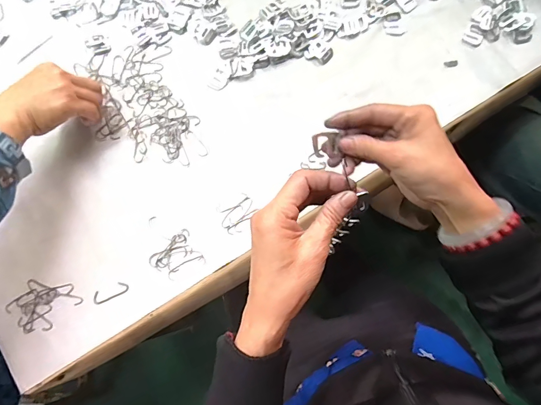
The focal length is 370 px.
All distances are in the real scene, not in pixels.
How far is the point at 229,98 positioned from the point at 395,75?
0.231 metres

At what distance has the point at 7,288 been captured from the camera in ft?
1.480

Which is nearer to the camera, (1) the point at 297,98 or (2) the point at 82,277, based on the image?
(2) the point at 82,277

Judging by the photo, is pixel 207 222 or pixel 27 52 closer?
pixel 207 222

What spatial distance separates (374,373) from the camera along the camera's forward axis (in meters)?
0.388

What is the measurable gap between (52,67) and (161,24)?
17.5cm

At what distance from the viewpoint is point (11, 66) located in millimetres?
535

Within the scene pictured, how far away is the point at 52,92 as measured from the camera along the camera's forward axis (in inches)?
16.84

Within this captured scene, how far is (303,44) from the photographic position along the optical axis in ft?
1.728

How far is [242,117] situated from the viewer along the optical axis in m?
0.512

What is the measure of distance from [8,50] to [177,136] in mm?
281

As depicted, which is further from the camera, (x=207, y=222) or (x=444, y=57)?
(x=444, y=57)

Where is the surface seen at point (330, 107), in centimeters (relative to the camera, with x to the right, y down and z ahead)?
(8.2, -12.9, 50.7)

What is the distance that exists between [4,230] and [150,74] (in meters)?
0.276

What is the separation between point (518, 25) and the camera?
525 mm

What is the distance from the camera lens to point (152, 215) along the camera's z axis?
47.1 cm

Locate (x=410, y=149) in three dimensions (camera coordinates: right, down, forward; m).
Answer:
(0.113, -0.043, 0.299)

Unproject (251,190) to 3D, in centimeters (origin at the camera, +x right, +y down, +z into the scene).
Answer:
(-2.4, -1.6, 48.1)

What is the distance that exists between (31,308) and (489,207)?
506 millimetres

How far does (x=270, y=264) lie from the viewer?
26.5 centimetres

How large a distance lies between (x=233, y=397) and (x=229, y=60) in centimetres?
42.8
